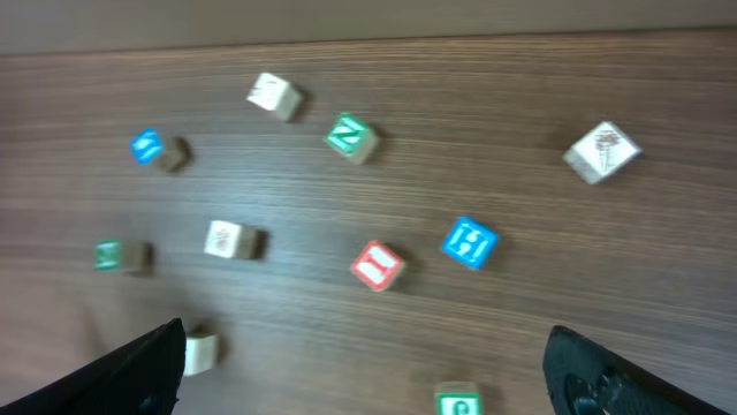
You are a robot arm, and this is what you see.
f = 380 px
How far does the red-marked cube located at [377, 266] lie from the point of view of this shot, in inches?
Approximately 11.7 inches.

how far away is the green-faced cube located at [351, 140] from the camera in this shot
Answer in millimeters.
It's roughly 318 millimeters from the lens.

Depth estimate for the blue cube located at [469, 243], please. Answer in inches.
11.1 inches or so.

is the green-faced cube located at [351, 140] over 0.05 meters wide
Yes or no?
No.

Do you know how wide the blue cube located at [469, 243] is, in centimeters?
About 3.3 centimeters, judging by the image.

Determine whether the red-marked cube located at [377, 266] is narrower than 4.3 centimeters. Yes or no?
Yes.

